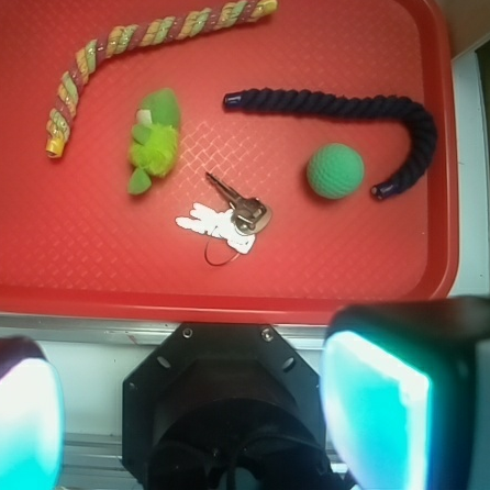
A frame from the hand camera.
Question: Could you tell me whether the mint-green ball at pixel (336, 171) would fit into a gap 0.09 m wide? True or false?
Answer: true

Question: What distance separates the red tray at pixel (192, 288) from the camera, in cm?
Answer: Approximately 27.9 cm.

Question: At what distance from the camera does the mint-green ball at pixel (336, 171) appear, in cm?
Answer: 25.1 cm, roughly.

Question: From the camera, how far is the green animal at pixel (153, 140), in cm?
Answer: Approximately 24.7 cm.

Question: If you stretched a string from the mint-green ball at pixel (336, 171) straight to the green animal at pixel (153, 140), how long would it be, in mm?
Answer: 129 mm

